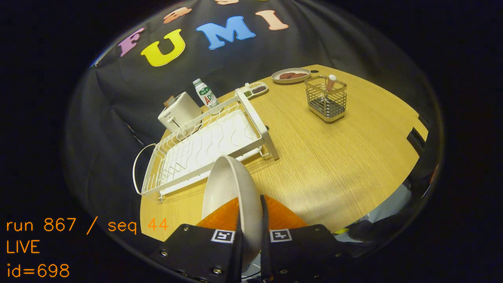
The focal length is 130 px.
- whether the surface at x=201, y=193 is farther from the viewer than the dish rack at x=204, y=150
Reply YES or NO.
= NO.
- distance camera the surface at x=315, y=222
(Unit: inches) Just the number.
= 6.1
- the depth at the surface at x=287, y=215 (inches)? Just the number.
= 3.7
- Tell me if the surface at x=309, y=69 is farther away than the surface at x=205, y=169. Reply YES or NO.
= YES.
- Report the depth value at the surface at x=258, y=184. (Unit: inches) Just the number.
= 9.9
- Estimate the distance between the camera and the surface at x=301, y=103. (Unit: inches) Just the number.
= 15.3
